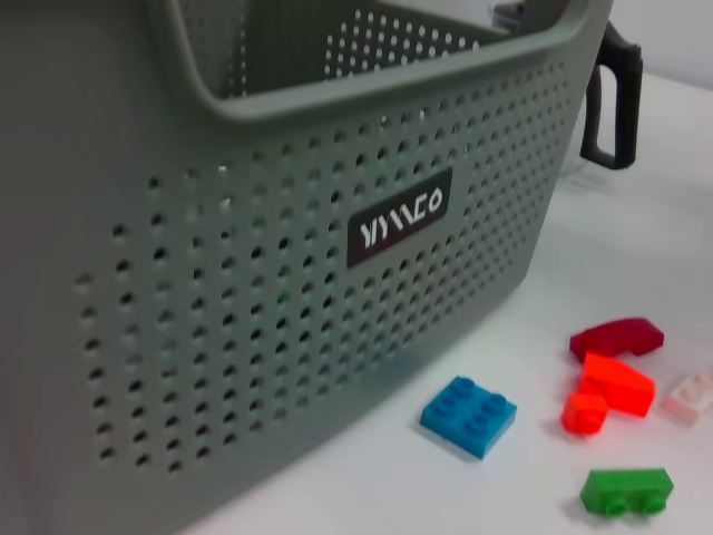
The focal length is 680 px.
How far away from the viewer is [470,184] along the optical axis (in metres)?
0.28

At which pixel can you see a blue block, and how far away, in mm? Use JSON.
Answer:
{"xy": [468, 416], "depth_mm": 298}

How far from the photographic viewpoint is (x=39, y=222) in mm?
147

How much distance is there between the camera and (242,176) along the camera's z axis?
0.18m

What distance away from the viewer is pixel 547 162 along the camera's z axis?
33.6 centimetres

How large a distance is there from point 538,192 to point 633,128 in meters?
0.21

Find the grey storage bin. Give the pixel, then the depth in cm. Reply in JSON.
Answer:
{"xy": [224, 280], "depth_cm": 19.6}

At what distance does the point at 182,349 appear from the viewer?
7.77 inches

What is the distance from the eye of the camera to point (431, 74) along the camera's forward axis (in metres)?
0.21

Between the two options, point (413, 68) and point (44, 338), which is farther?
point (413, 68)

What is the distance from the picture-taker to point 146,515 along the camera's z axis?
0.729ft

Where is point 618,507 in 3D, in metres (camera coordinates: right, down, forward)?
(0.105, 0.092, 0.267)

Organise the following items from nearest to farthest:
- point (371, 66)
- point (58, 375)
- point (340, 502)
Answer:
point (58, 375)
point (340, 502)
point (371, 66)

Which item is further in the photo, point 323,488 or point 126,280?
point 323,488

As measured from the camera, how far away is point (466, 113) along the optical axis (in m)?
0.25

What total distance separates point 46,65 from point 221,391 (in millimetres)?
119

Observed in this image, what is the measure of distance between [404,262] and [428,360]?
7.5 centimetres

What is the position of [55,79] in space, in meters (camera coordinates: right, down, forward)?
(-0.056, -0.037, 0.131)

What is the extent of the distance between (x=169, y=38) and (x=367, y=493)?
0.19 metres
